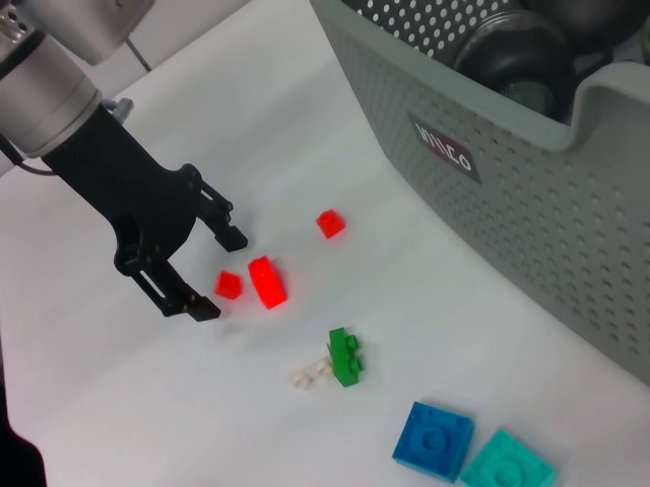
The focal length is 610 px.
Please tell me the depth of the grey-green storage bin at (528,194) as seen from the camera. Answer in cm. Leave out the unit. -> 24.6
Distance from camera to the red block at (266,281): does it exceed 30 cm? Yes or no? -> Yes.
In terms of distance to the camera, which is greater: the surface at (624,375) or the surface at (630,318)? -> surface at (624,375)
